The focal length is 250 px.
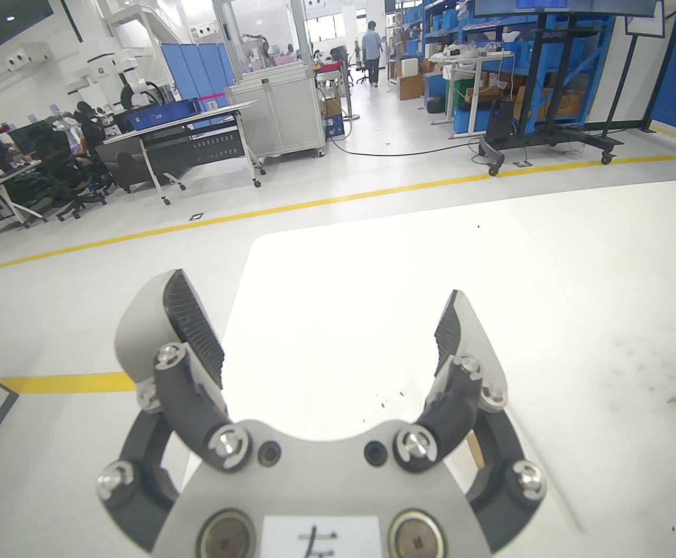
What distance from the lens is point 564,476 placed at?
193 millimetres

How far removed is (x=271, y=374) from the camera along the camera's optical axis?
0.30 m

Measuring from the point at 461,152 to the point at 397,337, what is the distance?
8.729 feet

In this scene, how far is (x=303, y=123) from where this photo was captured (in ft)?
8.38

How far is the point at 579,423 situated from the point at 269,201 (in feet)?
7.44

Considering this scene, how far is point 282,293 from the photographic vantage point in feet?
1.28

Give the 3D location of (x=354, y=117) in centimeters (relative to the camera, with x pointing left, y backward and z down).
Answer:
(-39.9, -390.7, -253.3)

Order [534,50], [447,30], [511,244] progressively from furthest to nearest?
[447,30], [534,50], [511,244]

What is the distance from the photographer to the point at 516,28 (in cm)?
214.2

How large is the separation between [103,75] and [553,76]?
171.82 inches

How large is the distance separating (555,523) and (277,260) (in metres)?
0.45

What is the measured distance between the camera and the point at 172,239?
77.61 inches

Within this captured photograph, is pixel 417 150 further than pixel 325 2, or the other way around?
pixel 325 2

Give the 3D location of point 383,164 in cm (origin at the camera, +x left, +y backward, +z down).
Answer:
(-53.0, -241.5, -110.4)

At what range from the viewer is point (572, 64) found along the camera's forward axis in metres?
1.91

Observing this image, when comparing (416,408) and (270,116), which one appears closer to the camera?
(416,408)

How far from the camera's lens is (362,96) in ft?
16.57

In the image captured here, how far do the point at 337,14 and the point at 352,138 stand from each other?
422.7 cm

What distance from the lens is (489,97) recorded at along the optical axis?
243.5 centimetres

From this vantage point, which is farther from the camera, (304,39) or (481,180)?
(304,39)

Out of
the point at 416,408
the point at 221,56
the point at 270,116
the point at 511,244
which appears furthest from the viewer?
the point at 221,56

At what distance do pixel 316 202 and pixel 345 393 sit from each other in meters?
1.96

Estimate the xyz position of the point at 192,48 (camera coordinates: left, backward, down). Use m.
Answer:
(2.416, -4.173, -4.068)
